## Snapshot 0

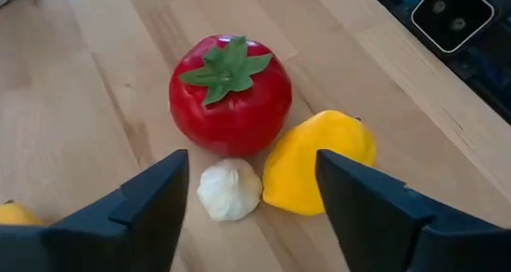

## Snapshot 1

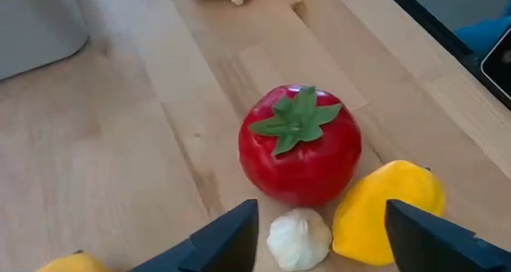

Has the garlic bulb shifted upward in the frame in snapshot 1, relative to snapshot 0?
no

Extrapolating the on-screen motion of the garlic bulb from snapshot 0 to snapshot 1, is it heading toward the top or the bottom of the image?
the bottom

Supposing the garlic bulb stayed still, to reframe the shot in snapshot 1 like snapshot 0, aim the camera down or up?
down

